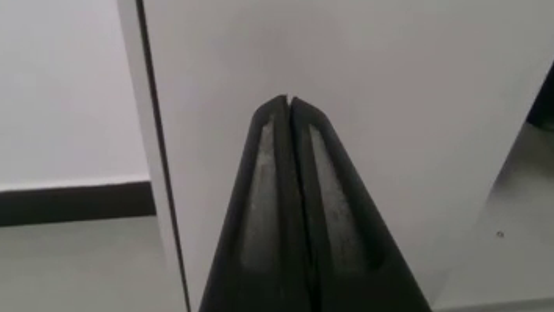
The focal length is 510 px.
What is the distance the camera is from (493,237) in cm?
66.8

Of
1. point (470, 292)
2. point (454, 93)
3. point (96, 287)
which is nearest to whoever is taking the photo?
point (454, 93)

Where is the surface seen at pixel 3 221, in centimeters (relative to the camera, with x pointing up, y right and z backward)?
(-10.6, -44.2, -80.4)

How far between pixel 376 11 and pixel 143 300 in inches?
23.56

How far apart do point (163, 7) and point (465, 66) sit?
197 millimetres

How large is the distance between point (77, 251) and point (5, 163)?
0.174 metres

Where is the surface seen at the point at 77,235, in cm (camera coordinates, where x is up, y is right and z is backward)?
(-12.9, -32.4, -81.4)

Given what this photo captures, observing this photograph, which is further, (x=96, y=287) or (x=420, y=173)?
(x=96, y=287)

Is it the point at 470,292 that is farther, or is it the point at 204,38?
the point at 470,292

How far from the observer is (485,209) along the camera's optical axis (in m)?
0.695

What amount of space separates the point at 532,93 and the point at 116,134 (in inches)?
21.74

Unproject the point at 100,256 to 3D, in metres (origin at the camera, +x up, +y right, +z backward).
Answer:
(-0.157, -0.277, -0.792)

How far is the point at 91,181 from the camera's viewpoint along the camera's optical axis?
787 mm

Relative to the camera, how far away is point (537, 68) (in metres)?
0.350

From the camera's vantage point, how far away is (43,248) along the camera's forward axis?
2.608 feet

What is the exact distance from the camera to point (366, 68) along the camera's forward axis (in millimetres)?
322

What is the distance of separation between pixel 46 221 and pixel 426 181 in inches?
25.39

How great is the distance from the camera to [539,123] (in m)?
0.456

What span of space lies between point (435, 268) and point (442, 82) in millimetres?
238

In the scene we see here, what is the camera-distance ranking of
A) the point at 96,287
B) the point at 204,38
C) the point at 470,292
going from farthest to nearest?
the point at 96,287 > the point at 470,292 > the point at 204,38

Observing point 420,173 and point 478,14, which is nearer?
point 478,14

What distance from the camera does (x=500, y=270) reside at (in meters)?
0.639

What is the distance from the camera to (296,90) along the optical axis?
1.057 ft
